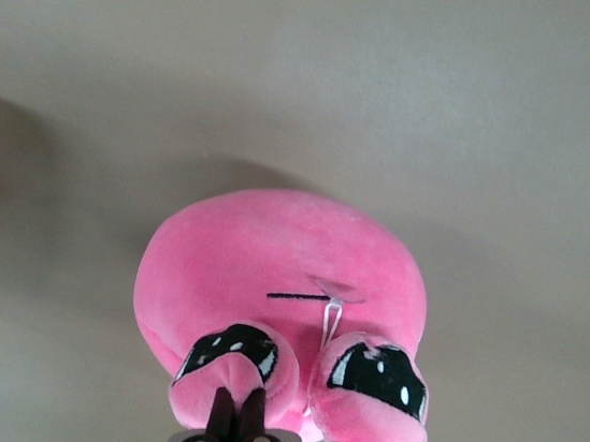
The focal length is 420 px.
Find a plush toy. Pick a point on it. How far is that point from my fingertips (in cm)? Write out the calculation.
Where the fingertips would meet: pixel (240, 410), depth ≈ 16.4 cm
Plush toy: pixel (281, 292), depth ≈ 23.1 cm
Forward = object depth − fingertip depth = 23.1 − 16.4 = 6.7 cm
Right of the fingertips ≈ 1.8 cm
Down from the fingertips ≈ -4.1 cm
Distance = √(forward² + right² + down²) = √(6.7² + 1.8² + (-4.1)²) = 8.1 cm
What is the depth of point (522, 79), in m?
0.356
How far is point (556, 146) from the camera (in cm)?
37.2
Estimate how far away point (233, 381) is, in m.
0.154
